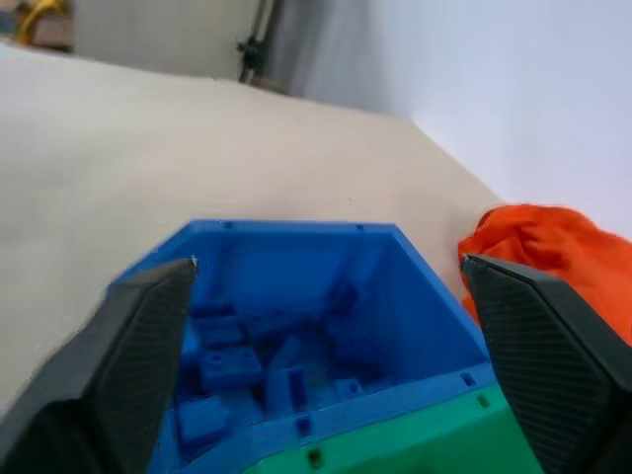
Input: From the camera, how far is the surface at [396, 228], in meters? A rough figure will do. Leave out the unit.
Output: 0.25
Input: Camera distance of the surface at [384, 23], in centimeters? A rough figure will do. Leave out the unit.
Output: 88
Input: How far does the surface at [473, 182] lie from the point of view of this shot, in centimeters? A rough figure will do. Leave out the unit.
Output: 65
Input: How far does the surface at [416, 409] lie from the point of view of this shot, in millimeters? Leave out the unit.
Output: 142
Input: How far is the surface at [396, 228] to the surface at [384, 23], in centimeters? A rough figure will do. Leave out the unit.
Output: 80
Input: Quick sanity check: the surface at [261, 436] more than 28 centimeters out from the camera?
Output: no
